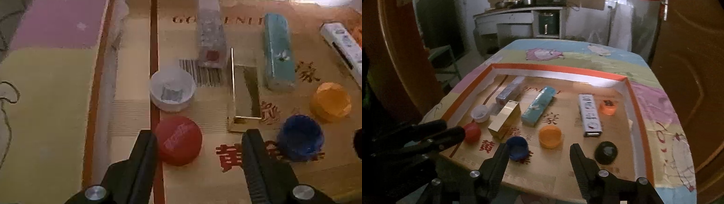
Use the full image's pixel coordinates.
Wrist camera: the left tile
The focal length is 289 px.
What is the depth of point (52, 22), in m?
0.241
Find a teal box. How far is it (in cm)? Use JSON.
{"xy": [279, 51], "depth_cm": 22.8}
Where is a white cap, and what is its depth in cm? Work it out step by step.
Location: (172, 88)
Edge pixels: (151, 77), (191, 100)
Size in pixels = sqrt((191 - 151)^2 + (100 - 77)^2) = 46 px
True size: about 3.1 cm
Distance = focal length * true size / size in pixels = 289 * 3.1 / 46 = 19.5 cm
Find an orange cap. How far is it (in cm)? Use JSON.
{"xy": [332, 102], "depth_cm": 20.1}
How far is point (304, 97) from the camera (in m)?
0.215
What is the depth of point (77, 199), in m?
0.074
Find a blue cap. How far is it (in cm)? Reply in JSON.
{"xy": [300, 137], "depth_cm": 17.7}
